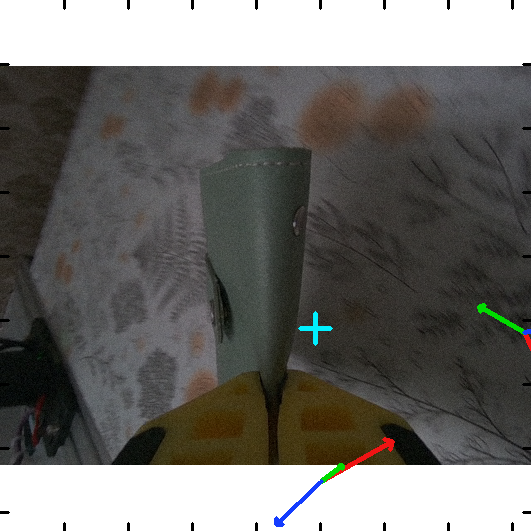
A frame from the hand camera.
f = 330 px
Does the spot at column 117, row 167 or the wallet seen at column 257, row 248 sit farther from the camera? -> The spot at column 117, row 167.
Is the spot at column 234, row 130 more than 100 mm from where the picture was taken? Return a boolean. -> True
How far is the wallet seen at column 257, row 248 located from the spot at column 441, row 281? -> 96 mm.
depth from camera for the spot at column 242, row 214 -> 76 mm.
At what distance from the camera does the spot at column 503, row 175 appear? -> 125 mm.
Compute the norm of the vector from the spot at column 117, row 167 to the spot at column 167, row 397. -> 275 mm.
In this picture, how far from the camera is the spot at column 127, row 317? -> 300 mm.
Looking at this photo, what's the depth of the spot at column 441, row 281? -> 133 mm.
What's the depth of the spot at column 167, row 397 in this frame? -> 239 mm.
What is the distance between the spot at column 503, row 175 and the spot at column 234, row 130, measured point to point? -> 179 mm.
